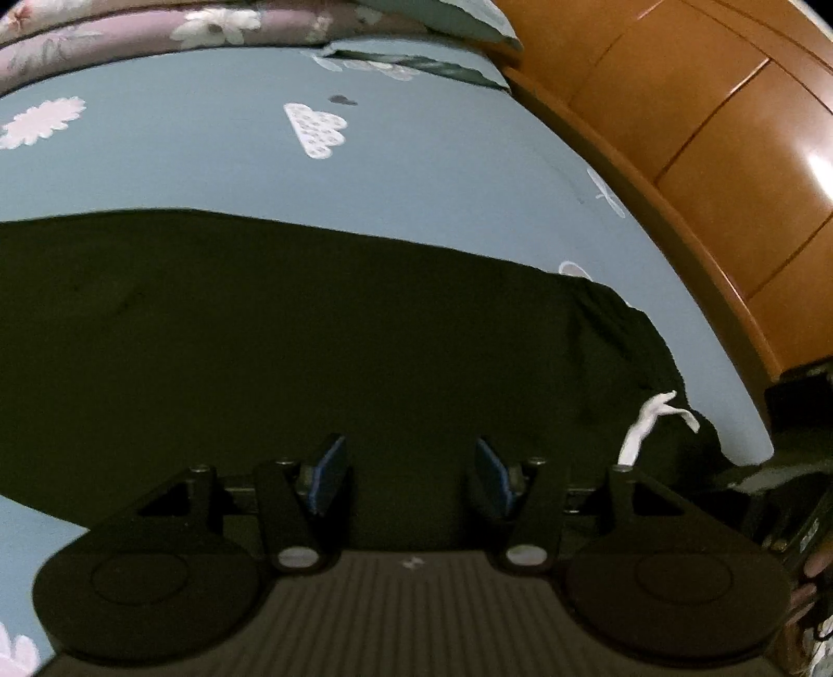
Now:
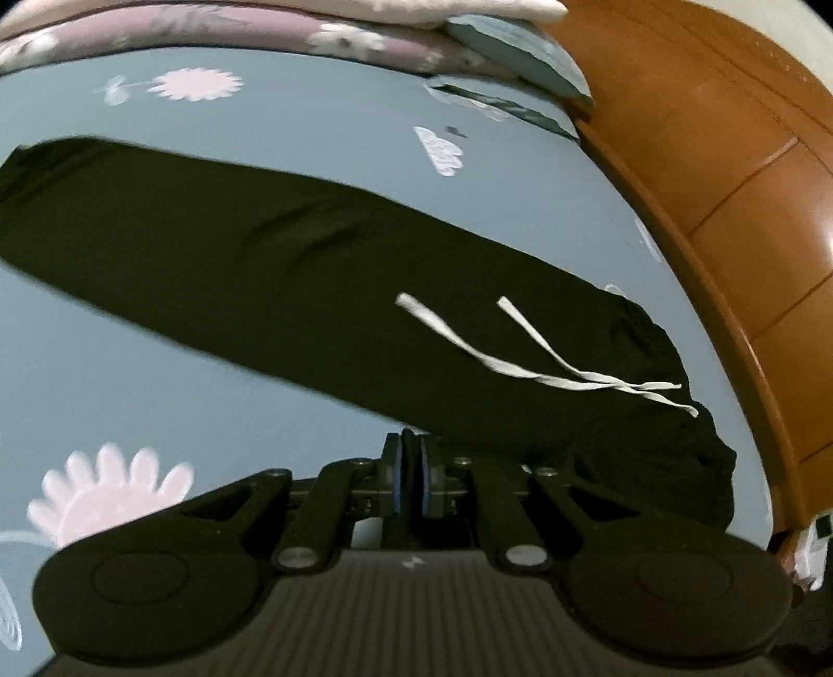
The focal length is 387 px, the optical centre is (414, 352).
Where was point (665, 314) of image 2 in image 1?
[641, 290]
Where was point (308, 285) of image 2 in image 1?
[101, 376]
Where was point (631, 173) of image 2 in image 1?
[575, 117]
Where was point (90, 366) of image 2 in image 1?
out of view
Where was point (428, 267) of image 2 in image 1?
[267, 304]
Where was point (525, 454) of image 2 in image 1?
hidden
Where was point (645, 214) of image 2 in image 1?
[599, 161]
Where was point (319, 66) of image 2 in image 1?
[184, 62]
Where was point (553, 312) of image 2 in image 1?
[475, 328]
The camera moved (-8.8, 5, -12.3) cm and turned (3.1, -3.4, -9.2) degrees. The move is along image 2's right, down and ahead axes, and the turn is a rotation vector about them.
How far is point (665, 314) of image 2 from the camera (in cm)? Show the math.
Same point in image 1: (641, 290)
Lens distortion: too large to triangulate
Depth by eye ≈ 54.6 cm
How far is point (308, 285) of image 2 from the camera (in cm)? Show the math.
Same point in image 1: (101, 376)
Lens distortion: too large to triangulate
Depth by eye ≈ 30.5 cm
